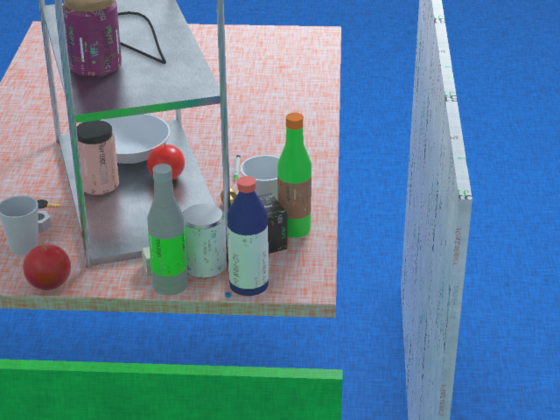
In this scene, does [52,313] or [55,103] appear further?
[52,313]

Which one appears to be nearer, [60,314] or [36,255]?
[36,255]

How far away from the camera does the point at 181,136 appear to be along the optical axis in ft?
7.84

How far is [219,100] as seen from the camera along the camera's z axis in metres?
1.94

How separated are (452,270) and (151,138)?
748 mm

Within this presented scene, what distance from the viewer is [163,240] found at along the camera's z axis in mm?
1917

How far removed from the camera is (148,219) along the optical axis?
6.294 feet

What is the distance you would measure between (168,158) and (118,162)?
12.1 centimetres

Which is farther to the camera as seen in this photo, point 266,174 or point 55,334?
point 55,334

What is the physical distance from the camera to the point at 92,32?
194.3 cm

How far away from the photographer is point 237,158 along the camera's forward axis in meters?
2.33

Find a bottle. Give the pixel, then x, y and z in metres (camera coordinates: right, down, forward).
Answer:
(295,178), at (0.027, -0.054, 2.049)

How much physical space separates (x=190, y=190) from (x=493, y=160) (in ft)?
6.07

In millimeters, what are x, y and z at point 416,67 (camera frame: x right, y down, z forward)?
(332, -347, 2882)

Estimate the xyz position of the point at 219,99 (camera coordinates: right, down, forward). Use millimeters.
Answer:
(-100, -182, 1941)

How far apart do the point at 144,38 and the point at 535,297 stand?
157.3 centimetres

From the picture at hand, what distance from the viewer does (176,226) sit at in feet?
6.27

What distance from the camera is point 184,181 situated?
2.25m
